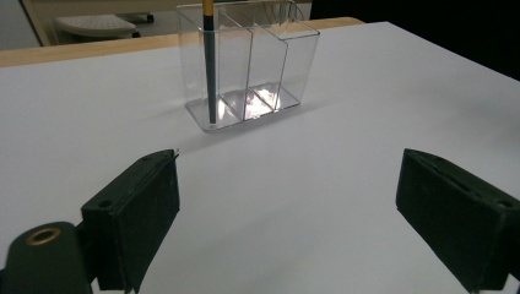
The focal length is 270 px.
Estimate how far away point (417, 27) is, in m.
1.214
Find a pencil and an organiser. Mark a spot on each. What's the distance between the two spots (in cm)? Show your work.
Pencil: at (211, 83), depth ~ 22.9 cm
Organiser: at (264, 43), depth ~ 23.0 cm
Offset across the image ~ 5.8 cm
Depth offset = 23.0 - 22.9 = 0.1 cm
Total distance = sqrt(offset across the image**2 + depth offset**2) = sqrt(5.8**2 + 0.1**2) = 5.8 cm
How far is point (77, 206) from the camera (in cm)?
19.1
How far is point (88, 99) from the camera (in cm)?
28.2
